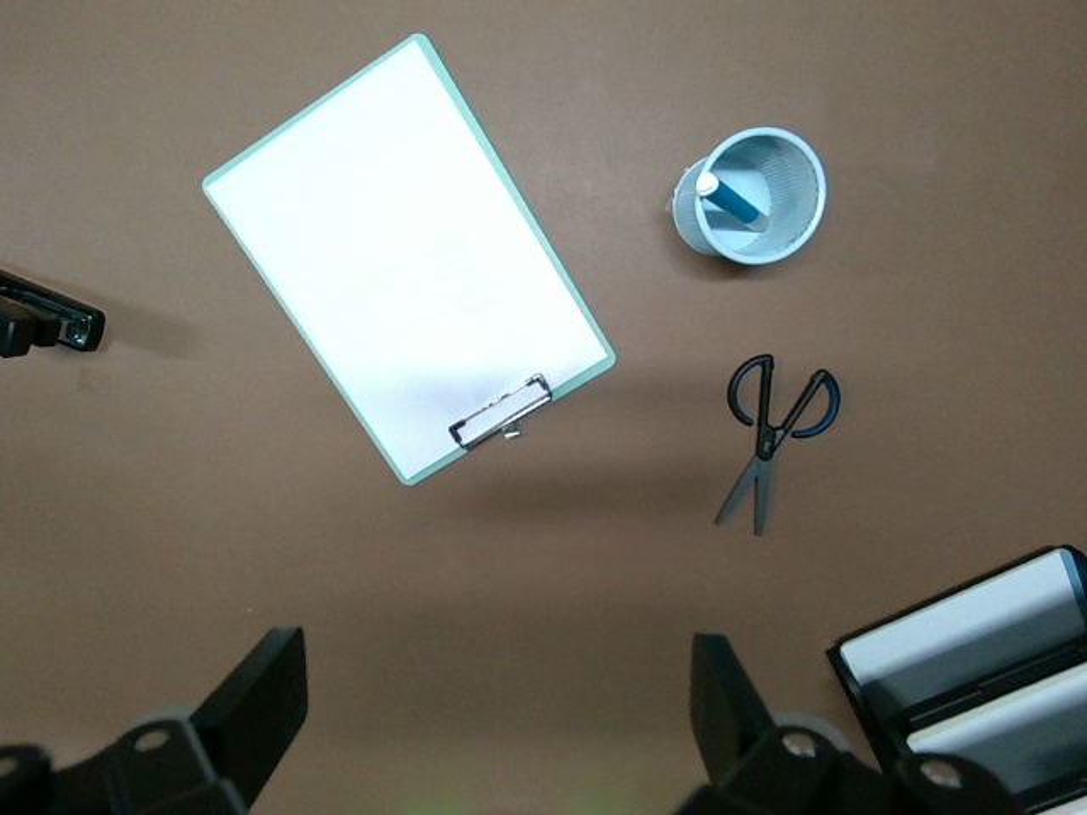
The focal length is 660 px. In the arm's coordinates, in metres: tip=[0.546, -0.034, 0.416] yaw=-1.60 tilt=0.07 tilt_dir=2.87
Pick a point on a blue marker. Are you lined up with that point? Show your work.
Blue marker: at (710, 187)
Going straight down, the gripper lands at: (537, 394)
Gap right in the picture ≈ 0.122 m
Gap up in the picture ≈ 0.156 m
Picture right, in the arm's axes = (cos(yaw), sin(yaw)) = (cos(-1.60), sin(-1.60)) = (-0.029, -1.000)
Picture up, in the arm's axes = (-sin(yaw), cos(yaw)) = (1.000, -0.029)
Move = gap right × picture right + gap up × picture up = 0.122 × (-0.029, -1.000) + 0.156 × (1.000, -0.029) = (0.152, -0.127) m
New position = tip + move = (0.546, -0.034) + (0.152, -0.127) = (0.698, -0.161) m
Distance to move = √(0.152² + (-0.127)²) = 0.198 m
Lined up (within 0.02 m)? 0.198 ≥ 0.02, so no
